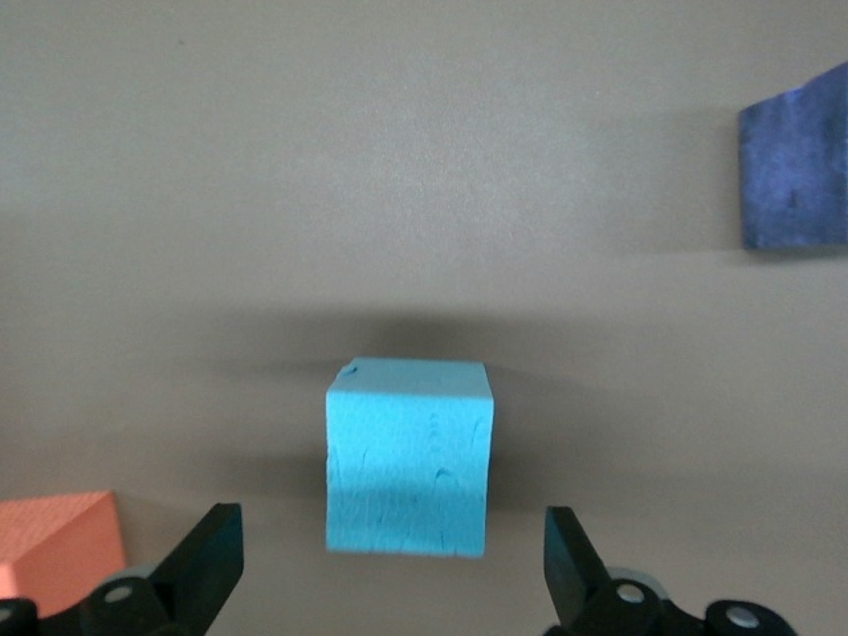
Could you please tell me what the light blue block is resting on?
It is resting on a plain grey surface.

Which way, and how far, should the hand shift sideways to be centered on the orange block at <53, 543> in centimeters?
Maybe 14.4 centimetres left.

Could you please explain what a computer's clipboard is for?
It temporarily holds copied or cut content so that it can be pasted elsewhere.

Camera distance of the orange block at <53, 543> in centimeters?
Around 20.9 centimetres.

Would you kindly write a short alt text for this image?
Colourful blocks lie on a plain grey surface, with two black gripper fingers at the bottom edge.

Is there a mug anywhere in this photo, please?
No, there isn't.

